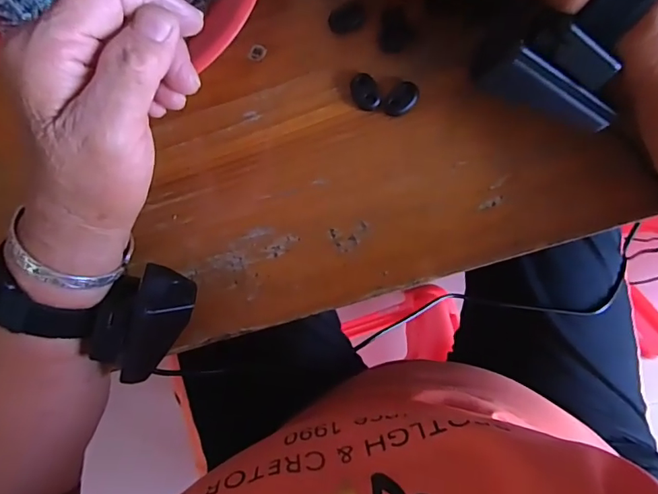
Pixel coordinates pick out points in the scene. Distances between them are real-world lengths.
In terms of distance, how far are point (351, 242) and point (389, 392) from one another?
144 mm

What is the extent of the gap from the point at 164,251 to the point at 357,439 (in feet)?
0.525

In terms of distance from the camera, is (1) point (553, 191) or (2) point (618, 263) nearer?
(1) point (553, 191)

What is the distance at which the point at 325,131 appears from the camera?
0.966 feet

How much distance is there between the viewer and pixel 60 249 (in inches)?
8.54

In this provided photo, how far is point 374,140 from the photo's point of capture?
0.953 feet

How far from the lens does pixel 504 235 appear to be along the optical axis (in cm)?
28.7

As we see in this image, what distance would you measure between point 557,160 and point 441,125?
68 millimetres

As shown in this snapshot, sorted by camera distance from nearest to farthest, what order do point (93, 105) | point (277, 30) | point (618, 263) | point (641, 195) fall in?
point (93, 105)
point (641, 195)
point (277, 30)
point (618, 263)

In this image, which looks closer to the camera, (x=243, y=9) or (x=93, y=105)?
(x=93, y=105)

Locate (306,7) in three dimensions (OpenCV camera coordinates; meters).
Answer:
(-0.014, -0.148, 0.298)

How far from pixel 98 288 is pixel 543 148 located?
0.250 metres

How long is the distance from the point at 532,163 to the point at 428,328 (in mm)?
583

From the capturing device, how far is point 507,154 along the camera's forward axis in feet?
0.921

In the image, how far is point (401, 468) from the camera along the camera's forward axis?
0.812ft

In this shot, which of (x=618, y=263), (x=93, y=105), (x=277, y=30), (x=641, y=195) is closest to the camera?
(x=93, y=105)

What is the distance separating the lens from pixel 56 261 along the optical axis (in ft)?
0.719

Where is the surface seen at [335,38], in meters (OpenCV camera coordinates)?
(0.004, -0.125, 0.290)

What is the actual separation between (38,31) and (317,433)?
23.9 cm

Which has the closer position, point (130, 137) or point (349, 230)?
point (130, 137)

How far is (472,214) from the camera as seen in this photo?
0.288 meters

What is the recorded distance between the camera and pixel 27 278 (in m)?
0.224

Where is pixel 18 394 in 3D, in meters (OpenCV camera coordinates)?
(-0.162, 0.077, 0.254)
